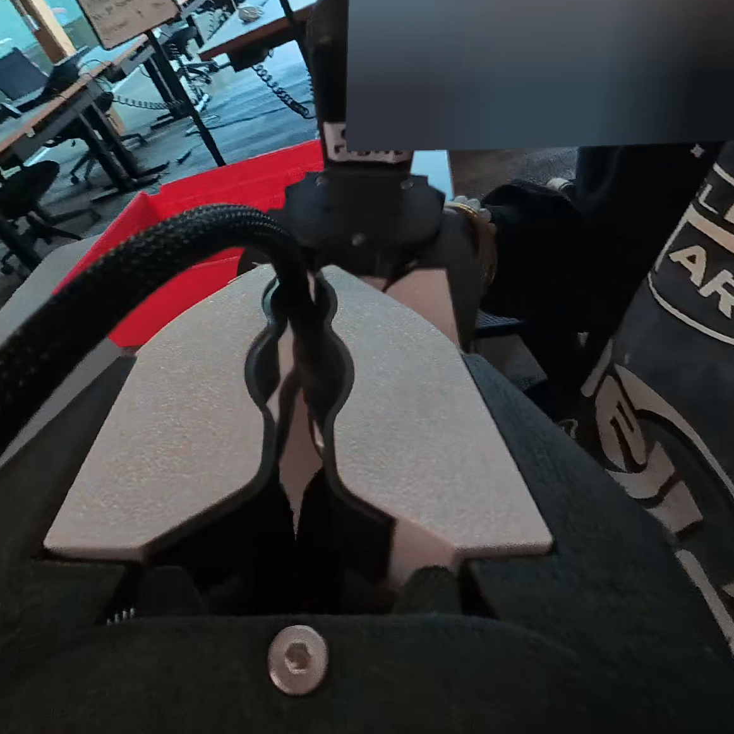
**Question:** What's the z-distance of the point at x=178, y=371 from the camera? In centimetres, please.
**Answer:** 8.8

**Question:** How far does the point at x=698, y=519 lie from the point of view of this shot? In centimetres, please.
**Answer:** 24.4

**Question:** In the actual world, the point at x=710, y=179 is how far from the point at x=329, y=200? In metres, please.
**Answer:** 0.195

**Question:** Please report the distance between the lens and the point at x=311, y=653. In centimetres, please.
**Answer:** 5.5

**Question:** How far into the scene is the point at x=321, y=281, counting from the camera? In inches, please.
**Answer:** 4.6

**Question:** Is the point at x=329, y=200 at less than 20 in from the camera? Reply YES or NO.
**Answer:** YES

